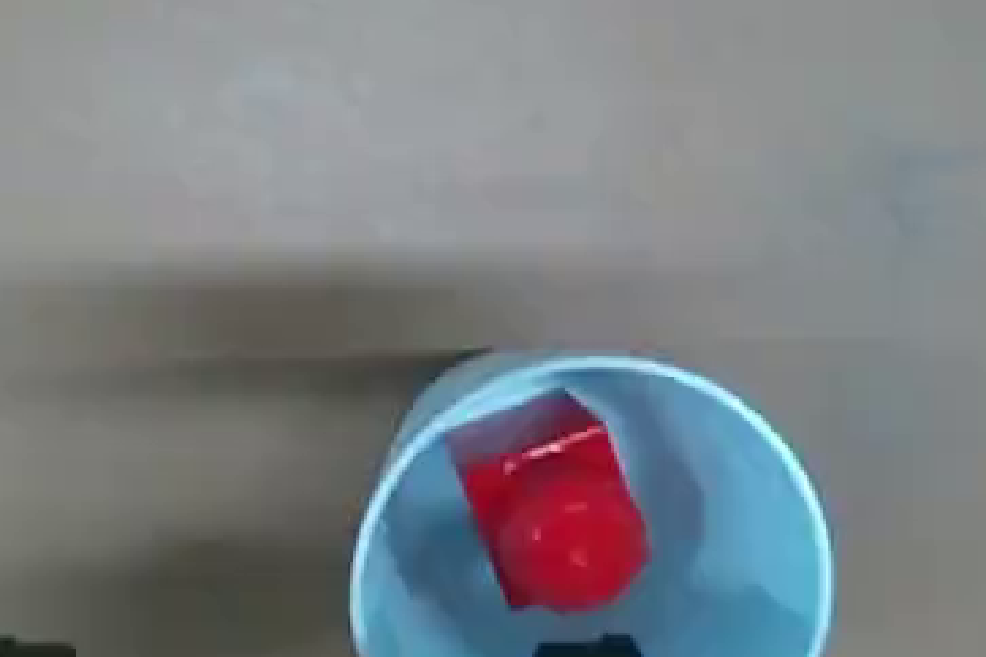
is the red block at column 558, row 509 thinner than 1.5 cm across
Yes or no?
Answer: No.
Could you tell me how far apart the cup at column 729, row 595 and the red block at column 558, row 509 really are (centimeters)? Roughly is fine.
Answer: 3 cm.
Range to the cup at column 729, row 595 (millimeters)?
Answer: 190 mm.
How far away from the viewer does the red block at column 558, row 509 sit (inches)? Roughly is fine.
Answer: 8 in.
